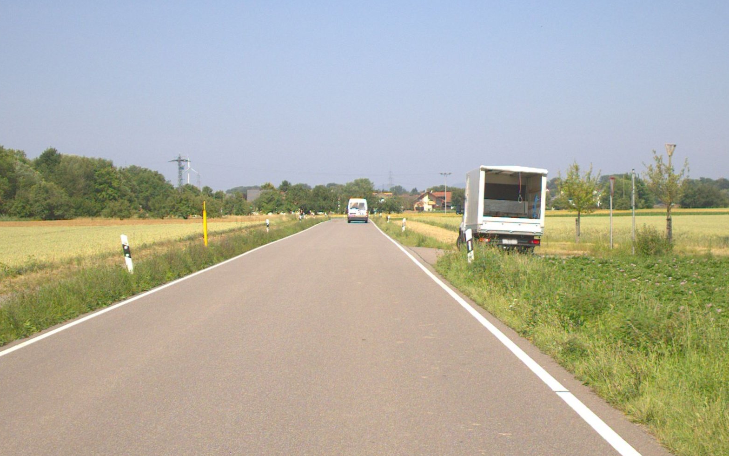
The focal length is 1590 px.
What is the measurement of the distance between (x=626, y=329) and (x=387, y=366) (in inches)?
120

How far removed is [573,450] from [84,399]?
14.5ft

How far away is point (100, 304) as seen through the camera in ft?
78.1

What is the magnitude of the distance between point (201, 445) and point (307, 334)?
8055 mm

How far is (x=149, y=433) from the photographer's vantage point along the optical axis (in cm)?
1051

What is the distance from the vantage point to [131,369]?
1472 cm

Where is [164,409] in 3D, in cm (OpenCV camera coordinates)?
(-147, 132, 1170)

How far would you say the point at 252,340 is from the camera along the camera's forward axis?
1741 centimetres

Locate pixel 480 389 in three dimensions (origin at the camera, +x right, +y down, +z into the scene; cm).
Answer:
(94, 130, 1288)

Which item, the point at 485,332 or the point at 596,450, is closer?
the point at 596,450

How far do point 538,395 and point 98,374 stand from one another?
13.8 ft

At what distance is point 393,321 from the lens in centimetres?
2012

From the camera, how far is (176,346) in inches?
665

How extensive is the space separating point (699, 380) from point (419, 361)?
3.55 metres

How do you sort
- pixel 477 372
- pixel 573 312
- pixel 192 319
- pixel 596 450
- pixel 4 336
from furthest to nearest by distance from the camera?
1. pixel 192 319
2. pixel 573 312
3. pixel 4 336
4. pixel 477 372
5. pixel 596 450

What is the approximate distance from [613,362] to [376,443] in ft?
12.2

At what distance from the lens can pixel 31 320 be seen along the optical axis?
19.1m

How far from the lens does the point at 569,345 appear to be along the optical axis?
51.8 feet

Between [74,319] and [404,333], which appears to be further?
[74,319]

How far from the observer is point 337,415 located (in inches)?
443

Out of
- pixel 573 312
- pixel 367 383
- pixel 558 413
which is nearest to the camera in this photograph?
pixel 558 413

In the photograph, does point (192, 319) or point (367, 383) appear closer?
point (367, 383)

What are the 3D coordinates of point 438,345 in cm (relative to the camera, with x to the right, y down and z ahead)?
(78, 123, 1680)
